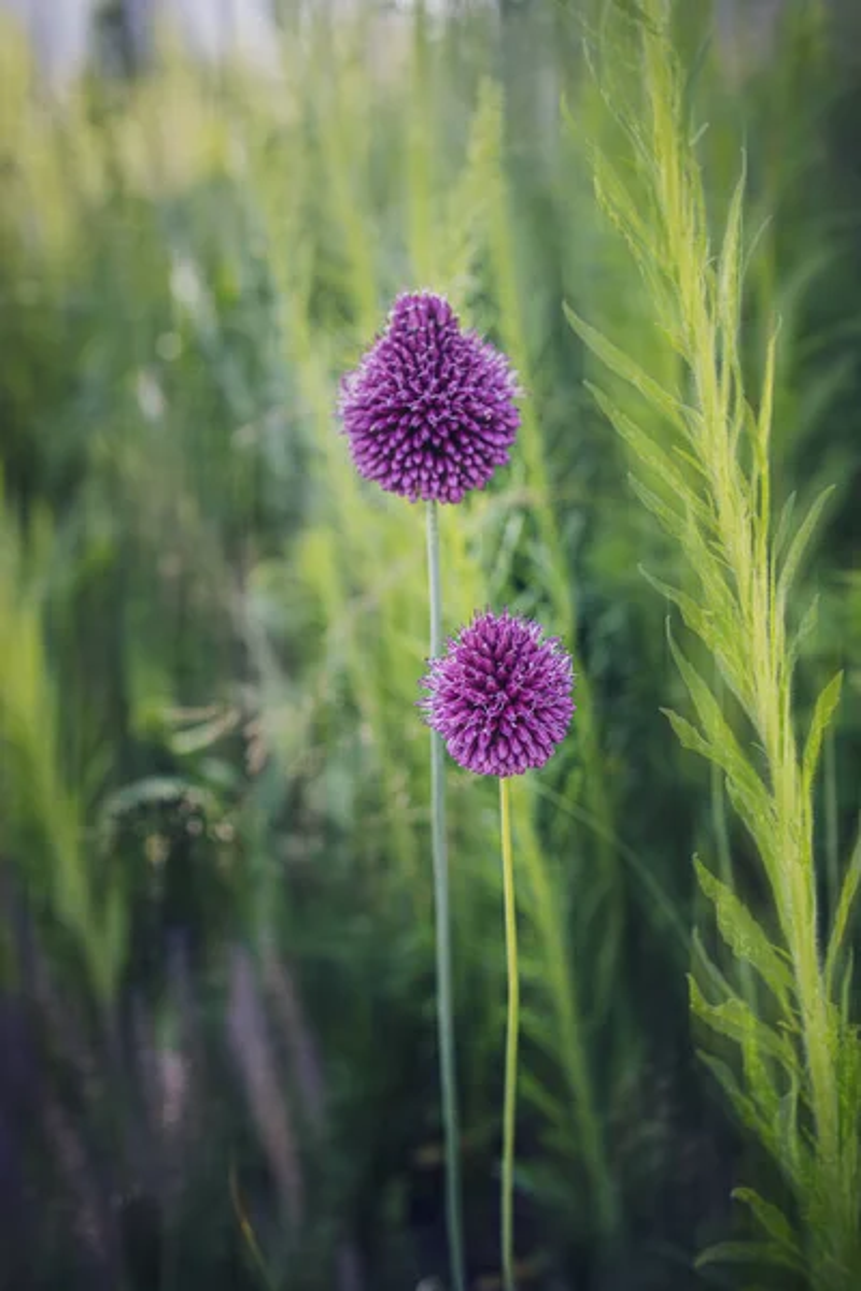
Operator: please estimate depth for the green leaf near (x=745, y=932)
Reply in plain English.
Robot: Along the camera's viewing axis, the green leaf near (x=745, y=932) is 25.0 centimetres out.
Operator: Planning a pinch grasp on the green leaf near (x=745, y=932): how wide is it? Reply in plain English.
Robot: The green leaf near (x=745, y=932) is approximately 0.6 centimetres in width.
